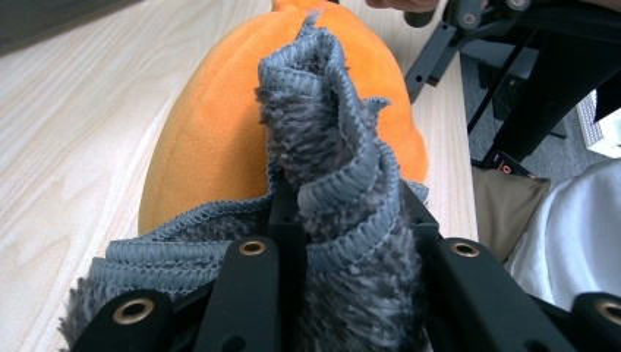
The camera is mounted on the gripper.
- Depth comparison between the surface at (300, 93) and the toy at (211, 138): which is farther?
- The toy at (211, 138) lies farther out.
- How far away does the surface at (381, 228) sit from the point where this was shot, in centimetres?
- That's 6.9 centimetres.
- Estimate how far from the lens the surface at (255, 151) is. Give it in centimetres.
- I'd say 11.5 centimetres.
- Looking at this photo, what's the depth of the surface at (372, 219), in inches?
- Roughly 2.7 inches.
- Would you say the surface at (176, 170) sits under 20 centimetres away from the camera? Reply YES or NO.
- YES
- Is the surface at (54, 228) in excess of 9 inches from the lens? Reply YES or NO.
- NO
